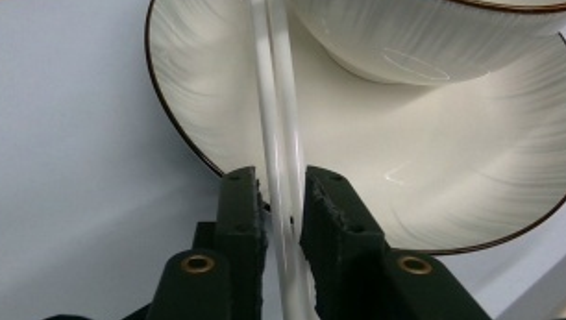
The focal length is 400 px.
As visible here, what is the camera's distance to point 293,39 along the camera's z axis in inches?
7.61

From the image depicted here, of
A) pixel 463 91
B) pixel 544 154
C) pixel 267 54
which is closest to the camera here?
pixel 267 54

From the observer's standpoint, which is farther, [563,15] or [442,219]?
[442,219]

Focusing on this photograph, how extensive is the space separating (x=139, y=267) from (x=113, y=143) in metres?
0.053

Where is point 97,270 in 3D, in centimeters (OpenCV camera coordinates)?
(-6.6, 3.9, 13.5)

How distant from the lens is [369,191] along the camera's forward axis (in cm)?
16.1

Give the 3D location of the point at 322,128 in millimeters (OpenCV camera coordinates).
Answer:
(16, -13, 173)

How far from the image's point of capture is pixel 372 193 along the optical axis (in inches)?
6.33

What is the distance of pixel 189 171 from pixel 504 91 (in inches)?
5.84

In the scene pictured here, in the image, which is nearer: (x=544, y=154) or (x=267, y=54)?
(x=267, y=54)

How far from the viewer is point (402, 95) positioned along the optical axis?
190 mm

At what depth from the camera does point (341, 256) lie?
75mm

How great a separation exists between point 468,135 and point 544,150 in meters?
0.028

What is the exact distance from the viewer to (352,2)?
0.130 m

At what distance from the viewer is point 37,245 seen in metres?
0.135

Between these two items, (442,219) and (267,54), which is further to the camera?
(442,219)

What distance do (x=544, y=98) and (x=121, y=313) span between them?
19.3 cm

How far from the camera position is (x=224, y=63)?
17.9 cm

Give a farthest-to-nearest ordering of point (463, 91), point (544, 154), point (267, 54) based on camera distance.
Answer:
point (463, 91), point (544, 154), point (267, 54)

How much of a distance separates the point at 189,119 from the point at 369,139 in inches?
3.00

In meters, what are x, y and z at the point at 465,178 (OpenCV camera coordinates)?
(0.074, 0.008, 0.171)

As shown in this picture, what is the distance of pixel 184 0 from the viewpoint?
0.173 meters

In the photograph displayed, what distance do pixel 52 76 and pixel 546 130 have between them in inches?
8.32
